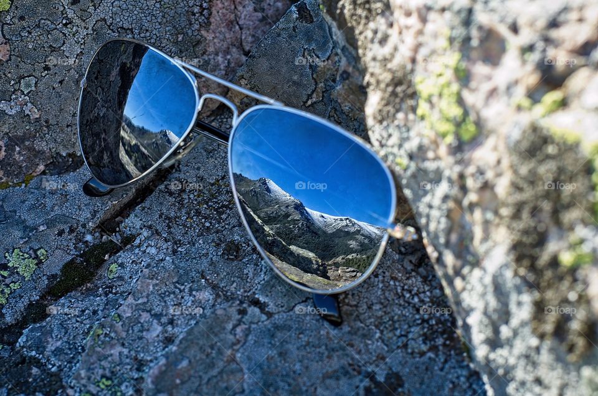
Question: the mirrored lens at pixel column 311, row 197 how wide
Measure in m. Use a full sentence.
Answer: Edge to edge, the mirrored lens at pixel column 311, row 197 spans 0.067 metres.

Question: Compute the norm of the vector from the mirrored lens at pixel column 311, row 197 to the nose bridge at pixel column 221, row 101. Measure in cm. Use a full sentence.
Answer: The 3D distance between the mirrored lens at pixel column 311, row 197 and the nose bridge at pixel column 221, row 101 comes to 4.9 centimetres.

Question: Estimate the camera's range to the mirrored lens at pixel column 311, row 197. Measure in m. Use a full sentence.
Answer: In camera coordinates, the mirrored lens at pixel column 311, row 197 has a depth of 0.232 metres.

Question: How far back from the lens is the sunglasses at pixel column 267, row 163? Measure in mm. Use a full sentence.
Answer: The depth of the sunglasses at pixel column 267, row 163 is 237 millimetres.

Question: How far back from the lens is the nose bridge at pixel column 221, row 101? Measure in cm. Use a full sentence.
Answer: Looking through the camera, the nose bridge at pixel column 221, row 101 is about 24.5 centimetres away.

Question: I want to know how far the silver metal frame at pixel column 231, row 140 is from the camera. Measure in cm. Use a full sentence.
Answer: The estimated depth of the silver metal frame at pixel column 231, row 140 from the camera is 24.0 centimetres.

